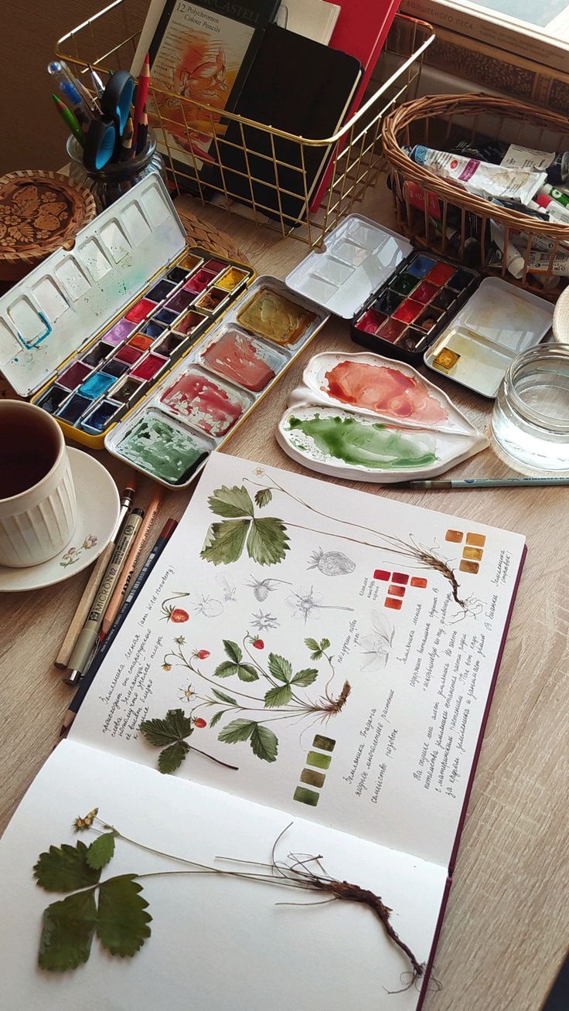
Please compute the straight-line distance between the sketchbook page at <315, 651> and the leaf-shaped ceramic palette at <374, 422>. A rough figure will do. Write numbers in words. One hundred seventy-four millimetres.
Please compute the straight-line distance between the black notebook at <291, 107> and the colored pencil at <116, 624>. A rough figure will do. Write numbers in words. Three hundred ninety-nine millimetres.
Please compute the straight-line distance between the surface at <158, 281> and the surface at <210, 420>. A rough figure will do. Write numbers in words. One hundred twenty-four millimetres.
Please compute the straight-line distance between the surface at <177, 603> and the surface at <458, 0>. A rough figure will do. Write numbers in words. Five hundred twenty-two millimetres.
